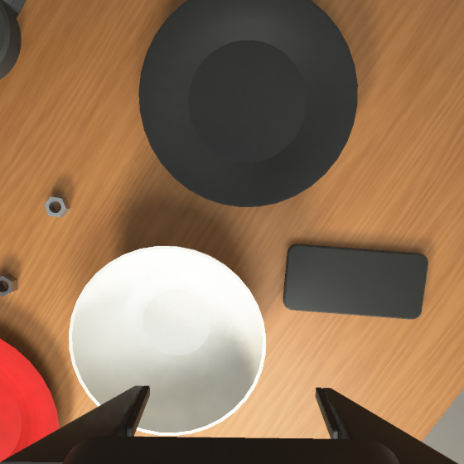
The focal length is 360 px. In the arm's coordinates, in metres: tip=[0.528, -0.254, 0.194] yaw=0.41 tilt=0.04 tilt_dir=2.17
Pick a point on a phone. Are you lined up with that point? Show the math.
Phone: at (355, 281)
Going straight down, the gripper lands at: (235, 280)
Offset right in the image ≈ 0.121 m
Offset up in the image ≈ -0.007 m
Image right, in the arm's axes = (cos(yaw), sin(yaw)) = (cos(0.41), sin(0.41)) = (0.917, 0.399)
Image up, in the arm's axes = (-sin(yaw), cos(yaw)) = (-0.399, 0.917)
Move = offset right × image right + offset up × image up = 0.121 × (0.917, 0.399) + (-0.007) × (-0.399, 0.917) = (0.114, 0.042) m
Target = tip + move = (0.528, -0.254) + (0.114, 0.042) = (0.642, -0.212) m
Length of the move = √(0.114² + 0.042²) = 0.121 m
Lined up (within 0.02 m)? 0.121 ≥ 0.02, so no
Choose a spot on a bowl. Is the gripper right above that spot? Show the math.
Bowl: at (169, 337)
Going straight down, the gripper lands at: (235, 280)
Offset right in the image ≈ -0.069 m
Offset up in the image ≈ -0.071 m
Image right, in the arm's axes = (cos(yaw), sin(yaw)) = (cos(0.41), sin(0.41)) = (0.917, 0.399)
Image up, in the arm's axes = (-sin(yaw), cos(yaw)) = (-0.399, 0.917)
Move = offset right × image right + offset up × image up = -0.069 × (0.917, 0.399) + (-0.071) × (-0.399, 0.917) = (-0.035, -0.093) m
Target = tip + move = (0.528, -0.254) + (-0.035, -0.093) = (0.493, -0.347) m
Length of the move = √((-0.035)² + (-0.093)²) = 0.099 m
Lined up (within 0.02 m)? 0.099 ≥ 0.02, so no
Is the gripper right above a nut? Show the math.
Nut: at (51, 208)
Going straight down, the gripper lands at: (235, 280)
Offset right in the image ≈ -0.187 m
Offset up in the image ≈ 0.064 m
Image right, in the arm's axes = (cos(yaw), sin(yaw)) = (cos(0.41), sin(0.41)) = (0.917, 0.399)
Image up, in the arm's axes = (-sin(yaw), cos(yaw)) = (-0.399, 0.917)
Move = offset right × image right + offset up × image up = -0.187 × (0.917, 0.399) + 0.064 × (-0.399, 0.917) = (-0.197, -0.016) m
Target = tip + move = (0.528, -0.254) + (-0.197, -0.016) = (0.331, -0.270) m
Length of the move = √((-0.197)² + (-0.016)²) = 0.198 m
Lined up (within 0.02 m)? 0.198 ≥ 0.02, so no
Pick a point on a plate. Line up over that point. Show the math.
Plate: at (248, 98)
Going straight down, the gripper lands at: (235, 280)
Offset right in the image ≈ 0.010 m
Offset up in the image ≈ 0.173 m
Image right, in the arm's axes = (cos(yaw), sin(yaw)) = (cos(0.41), sin(0.41)) = (0.917, 0.399)
Image up, in the arm's axes = (-sin(yaw), cos(yaw)) = (-0.399, 0.917)
Move = offset right × image right + offset up × image up = 0.010 × (0.917, 0.399) + 0.173 × (-0.399, 0.917) = (-0.060, 0.163) m
Target = tip + move = (0.528, -0.254) + (-0.060, 0.163) = (0.468, -0.091) m
Length of the move = √((-0.060)² + 0.163²) = 0.174 m
Lined up already (within 0.02 m)? 0.174 ≥ 0.02, so no
